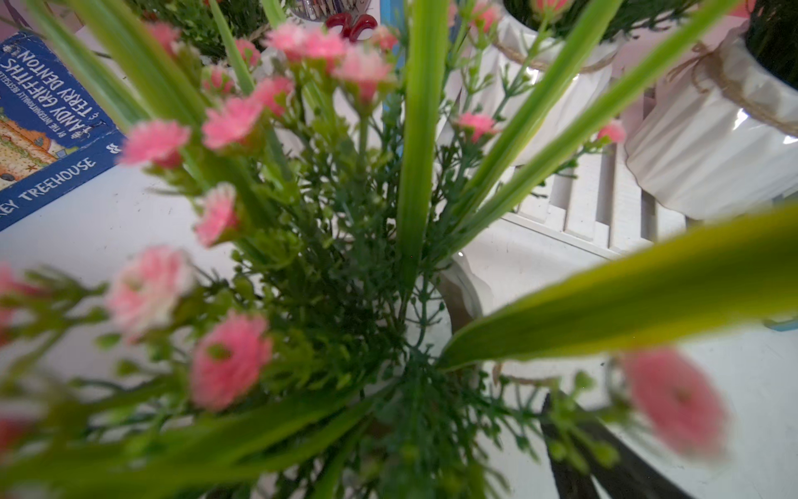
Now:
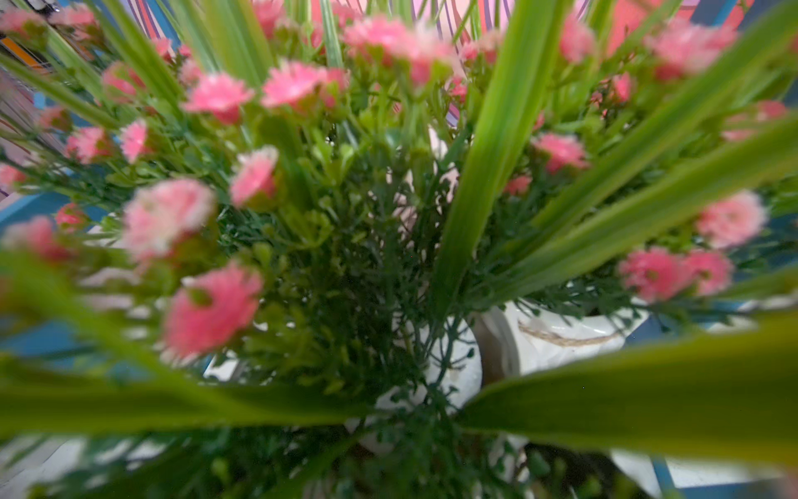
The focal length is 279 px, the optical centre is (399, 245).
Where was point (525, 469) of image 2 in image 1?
on the gripper
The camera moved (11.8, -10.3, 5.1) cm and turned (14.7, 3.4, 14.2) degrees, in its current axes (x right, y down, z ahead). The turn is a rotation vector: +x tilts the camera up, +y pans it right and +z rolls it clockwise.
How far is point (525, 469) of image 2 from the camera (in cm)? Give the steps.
Same point in image 1: it moves with the camera, so can't triangulate
Estimated depth ≈ 6.4 cm
